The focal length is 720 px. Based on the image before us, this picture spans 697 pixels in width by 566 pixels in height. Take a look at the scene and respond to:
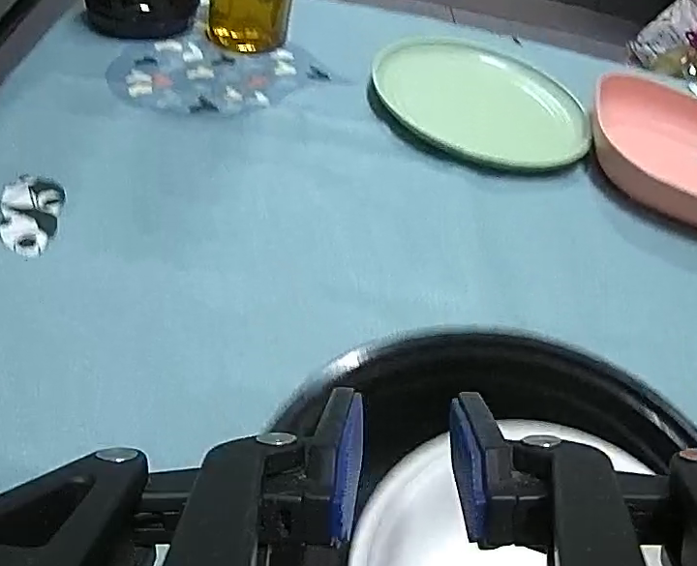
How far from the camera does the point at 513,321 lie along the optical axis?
318 millimetres

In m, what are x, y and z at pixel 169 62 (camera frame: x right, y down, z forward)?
(-0.109, -0.131, 0.416)

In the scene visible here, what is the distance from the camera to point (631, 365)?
1.019ft

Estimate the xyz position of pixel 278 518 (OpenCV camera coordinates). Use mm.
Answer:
(-10, 34, 101)

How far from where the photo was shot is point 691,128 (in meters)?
0.465

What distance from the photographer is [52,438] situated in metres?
0.235

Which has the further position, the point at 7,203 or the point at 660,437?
the point at 7,203

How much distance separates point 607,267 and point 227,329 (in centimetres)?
19.7

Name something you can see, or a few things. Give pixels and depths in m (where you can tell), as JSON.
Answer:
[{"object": "white plate", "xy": [449, 530]}, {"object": "black round tray", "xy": [554, 366], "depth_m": 0.239}]

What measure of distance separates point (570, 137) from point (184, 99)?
23.4 cm

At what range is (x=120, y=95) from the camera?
0.383 meters

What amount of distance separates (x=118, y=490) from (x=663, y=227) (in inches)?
14.79

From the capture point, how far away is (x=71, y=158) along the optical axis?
0.338 m

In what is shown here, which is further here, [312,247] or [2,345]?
[312,247]

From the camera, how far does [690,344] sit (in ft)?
1.078

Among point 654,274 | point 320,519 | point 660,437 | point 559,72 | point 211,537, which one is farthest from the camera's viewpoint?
point 559,72

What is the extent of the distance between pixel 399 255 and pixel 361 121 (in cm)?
10.8

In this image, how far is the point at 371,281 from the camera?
0.320m
